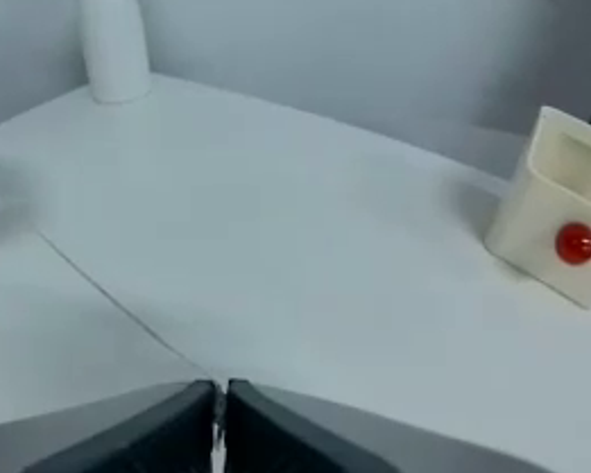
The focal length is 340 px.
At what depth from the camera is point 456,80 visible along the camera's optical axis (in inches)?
27.12

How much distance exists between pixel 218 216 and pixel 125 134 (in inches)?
7.67

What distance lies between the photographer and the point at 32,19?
52.0 cm

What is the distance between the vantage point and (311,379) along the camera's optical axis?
0.659ft

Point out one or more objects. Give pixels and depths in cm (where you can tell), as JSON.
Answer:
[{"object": "box", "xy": [587, 186]}, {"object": "tape", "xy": [100, 286], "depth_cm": 22.4}, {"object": "red ball", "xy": [574, 243]}]

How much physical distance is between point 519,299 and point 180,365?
0.261 meters

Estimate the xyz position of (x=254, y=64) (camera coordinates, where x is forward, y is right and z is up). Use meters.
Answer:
(0.656, -0.076, 0.357)

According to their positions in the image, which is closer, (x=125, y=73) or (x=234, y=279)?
(x=234, y=279)

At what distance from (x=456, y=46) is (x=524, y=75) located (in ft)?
0.614

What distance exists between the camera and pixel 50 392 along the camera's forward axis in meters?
0.165

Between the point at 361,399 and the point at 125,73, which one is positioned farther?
the point at 125,73

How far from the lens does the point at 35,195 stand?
0.281 metres

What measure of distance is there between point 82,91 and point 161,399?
55.6 centimetres

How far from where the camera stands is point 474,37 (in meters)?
0.621

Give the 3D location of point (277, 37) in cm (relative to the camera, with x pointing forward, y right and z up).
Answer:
(61.8, -2.6, 39.4)

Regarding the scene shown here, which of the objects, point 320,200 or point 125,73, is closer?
point 320,200

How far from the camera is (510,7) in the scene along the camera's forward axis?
57.2cm

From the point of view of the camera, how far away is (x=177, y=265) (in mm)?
247
